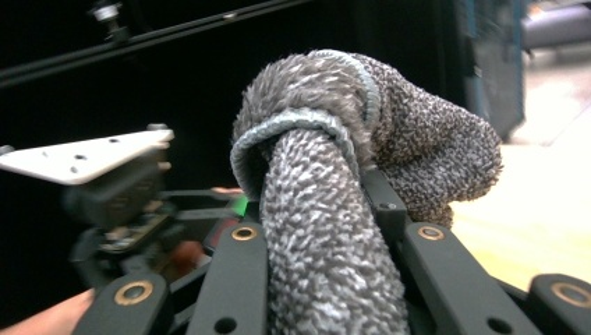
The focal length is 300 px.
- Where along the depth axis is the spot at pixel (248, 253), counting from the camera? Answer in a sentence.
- The spot at pixel (248, 253) has a depth from the camera of 6.7 centimeters.
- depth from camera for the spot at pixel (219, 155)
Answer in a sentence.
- The spot at pixel (219, 155) lies at roughly 117.7 centimeters from the camera.
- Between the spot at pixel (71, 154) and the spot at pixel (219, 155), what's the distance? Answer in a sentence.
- In the real scene, the spot at pixel (71, 154) and the spot at pixel (219, 155) are separated by 103.0 centimeters, point to point.
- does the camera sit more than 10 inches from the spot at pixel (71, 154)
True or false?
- false
